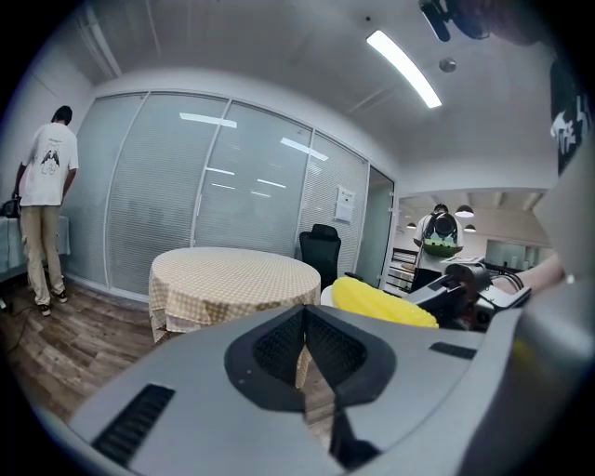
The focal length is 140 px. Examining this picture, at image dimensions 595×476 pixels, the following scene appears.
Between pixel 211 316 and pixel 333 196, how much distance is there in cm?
175.4

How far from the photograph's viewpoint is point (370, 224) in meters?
2.298

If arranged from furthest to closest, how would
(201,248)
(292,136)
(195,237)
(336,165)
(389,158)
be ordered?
(389,158), (336,165), (292,136), (195,237), (201,248)

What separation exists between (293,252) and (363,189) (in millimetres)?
1452

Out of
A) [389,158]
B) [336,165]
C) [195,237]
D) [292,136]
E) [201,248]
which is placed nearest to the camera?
[201,248]

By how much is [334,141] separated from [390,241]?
202.3 centimetres

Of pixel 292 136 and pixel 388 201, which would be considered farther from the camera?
pixel 388 201

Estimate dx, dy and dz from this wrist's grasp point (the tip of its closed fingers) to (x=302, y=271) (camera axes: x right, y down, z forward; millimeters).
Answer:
(18, 155, 739)

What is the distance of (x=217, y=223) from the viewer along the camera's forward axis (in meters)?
1.248

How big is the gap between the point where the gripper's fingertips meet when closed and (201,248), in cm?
116.3

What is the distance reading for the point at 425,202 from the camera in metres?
2.127

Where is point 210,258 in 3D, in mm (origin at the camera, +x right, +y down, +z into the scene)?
(-537, 127, 773)

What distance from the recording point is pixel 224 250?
3.483ft

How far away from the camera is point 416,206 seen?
2429 millimetres

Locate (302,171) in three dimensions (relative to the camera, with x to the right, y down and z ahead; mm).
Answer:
(49, -781, 1548)

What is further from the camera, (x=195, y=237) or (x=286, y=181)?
(x=286, y=181)

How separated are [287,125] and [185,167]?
1.212 metres

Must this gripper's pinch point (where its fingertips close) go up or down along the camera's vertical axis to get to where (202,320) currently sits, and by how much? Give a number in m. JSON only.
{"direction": "down", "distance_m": 0.203}

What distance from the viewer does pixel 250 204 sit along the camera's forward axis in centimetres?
136.1

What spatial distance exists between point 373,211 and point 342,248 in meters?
1.020

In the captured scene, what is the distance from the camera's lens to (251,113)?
1218 mm

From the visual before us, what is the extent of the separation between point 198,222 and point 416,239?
2.228 metres

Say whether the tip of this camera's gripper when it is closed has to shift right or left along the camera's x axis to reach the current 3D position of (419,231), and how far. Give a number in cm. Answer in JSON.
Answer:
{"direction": "right", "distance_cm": 128.1}

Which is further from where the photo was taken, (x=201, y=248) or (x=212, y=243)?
(x=212, y=243)

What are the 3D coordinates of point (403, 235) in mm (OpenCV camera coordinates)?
(2257, -54, 2593)

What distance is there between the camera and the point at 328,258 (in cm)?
152.2

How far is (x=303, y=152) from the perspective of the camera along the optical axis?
4.996 ft
